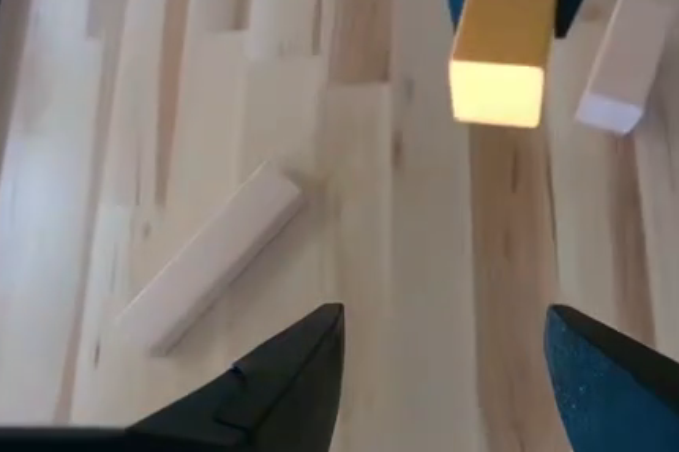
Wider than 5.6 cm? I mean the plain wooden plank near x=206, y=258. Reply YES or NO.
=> NO
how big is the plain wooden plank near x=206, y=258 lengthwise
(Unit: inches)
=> Approximately 5 in.
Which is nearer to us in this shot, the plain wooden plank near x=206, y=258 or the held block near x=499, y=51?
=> The held block is in front.
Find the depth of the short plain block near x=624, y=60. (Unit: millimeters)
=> Somewhere near 253 mm.
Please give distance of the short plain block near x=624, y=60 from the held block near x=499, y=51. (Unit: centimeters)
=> Estimated: 13 cm.
